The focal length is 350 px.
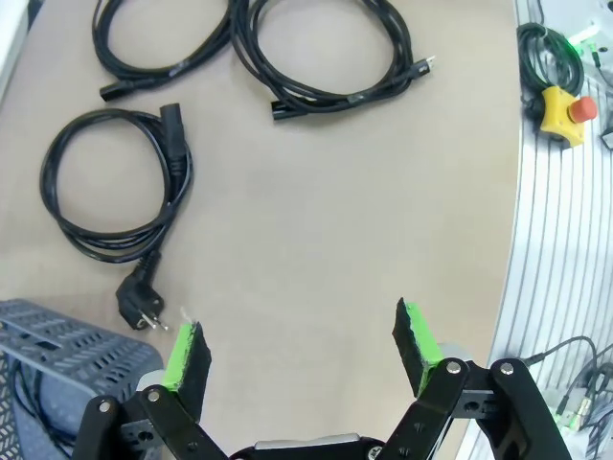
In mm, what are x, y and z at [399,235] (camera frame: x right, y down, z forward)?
(81, 0, 298)

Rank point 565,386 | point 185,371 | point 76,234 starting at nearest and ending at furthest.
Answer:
point 185,371
point 76,234
point 565,386

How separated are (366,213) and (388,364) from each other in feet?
0.454

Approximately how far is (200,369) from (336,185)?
20.8 centimetres

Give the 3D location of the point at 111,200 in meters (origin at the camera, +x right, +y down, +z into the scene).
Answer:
(-0.180, -0.032, 0.285)

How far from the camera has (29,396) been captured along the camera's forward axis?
0.262 meters

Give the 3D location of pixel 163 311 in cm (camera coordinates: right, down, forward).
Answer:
(-12.7, 6.8, 28.6)

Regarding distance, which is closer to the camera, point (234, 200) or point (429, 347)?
point (429, 347)

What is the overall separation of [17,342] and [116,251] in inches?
4.91

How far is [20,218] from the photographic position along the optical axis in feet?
0.914

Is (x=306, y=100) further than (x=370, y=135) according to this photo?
No

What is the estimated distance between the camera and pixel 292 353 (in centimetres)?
29.1

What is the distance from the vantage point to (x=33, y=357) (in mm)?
167

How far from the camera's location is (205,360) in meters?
0.132

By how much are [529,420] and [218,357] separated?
0.265m

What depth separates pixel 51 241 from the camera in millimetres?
281

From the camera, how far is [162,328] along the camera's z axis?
26.8cm

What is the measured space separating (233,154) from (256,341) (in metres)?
0.163

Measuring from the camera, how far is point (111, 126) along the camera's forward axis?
0.286m

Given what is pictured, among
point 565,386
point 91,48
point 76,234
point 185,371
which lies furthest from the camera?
point 565,386

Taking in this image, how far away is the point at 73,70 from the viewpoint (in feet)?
0.929

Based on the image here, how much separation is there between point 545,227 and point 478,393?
0.492 meters

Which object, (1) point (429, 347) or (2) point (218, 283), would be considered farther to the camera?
(2) point (218, 283)
